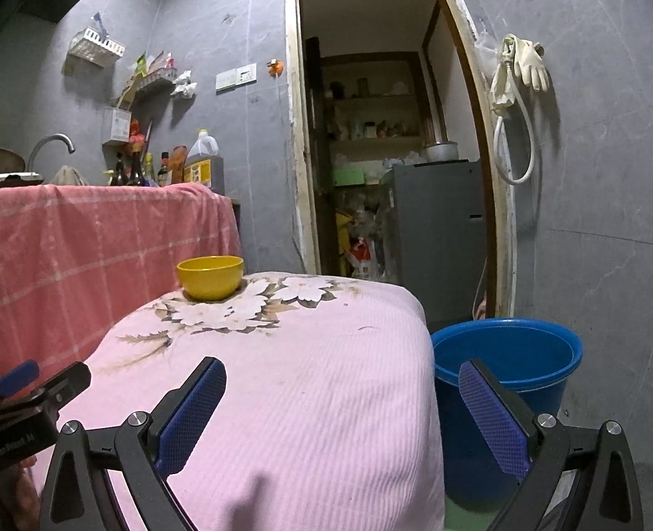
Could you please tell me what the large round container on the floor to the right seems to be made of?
Plastic
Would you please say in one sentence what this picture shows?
A gripper's jaws are seen in front of a cloth-covered surface with a yellow bowl on it, in a grey-walled kitchen area.
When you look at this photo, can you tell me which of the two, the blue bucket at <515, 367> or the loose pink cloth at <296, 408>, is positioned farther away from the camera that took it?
That would be the blue bucket.
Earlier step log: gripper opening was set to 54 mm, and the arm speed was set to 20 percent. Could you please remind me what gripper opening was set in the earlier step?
The gripper opening was set to 54 mm.
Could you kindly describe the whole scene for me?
A pink cloth with a floral pattern covers a surface that holds a yellow bowl, and a blue bucket stands to its right. Behind it are a counter with bottles and a faucet, and an open doorway leading to shelves and a grey cabinet. Black gripper jaws with blue pads reach in from the lower edge.
